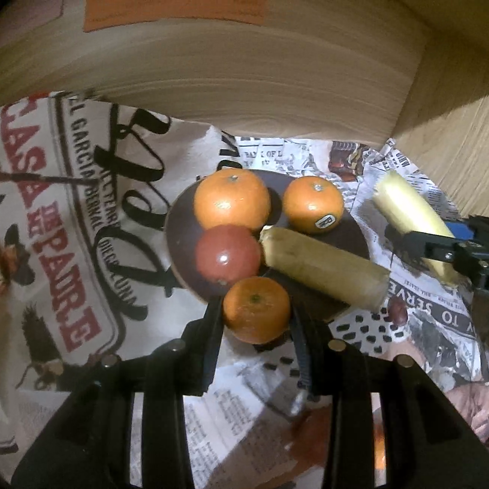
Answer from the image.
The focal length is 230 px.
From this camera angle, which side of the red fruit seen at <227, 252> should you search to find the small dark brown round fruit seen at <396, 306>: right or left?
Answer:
Right
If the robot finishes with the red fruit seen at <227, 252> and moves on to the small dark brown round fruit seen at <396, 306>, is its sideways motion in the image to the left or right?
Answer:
Right
